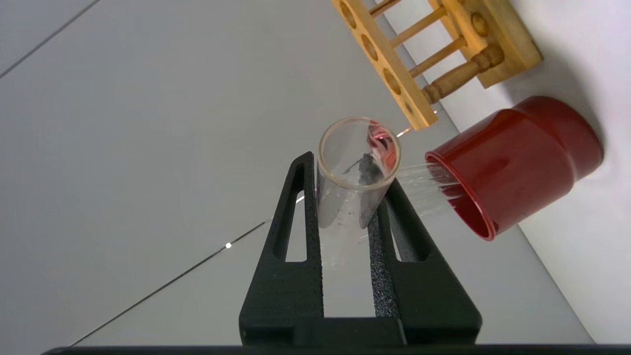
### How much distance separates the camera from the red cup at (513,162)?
~21.3 cm

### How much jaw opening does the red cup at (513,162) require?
~7.5 cm

